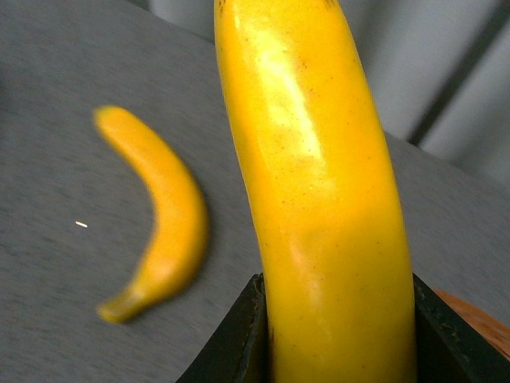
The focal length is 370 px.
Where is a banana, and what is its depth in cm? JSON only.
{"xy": [310, 143], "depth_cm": 7.6}
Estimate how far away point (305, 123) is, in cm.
7.6
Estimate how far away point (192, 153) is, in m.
0.357
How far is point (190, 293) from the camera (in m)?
0.282
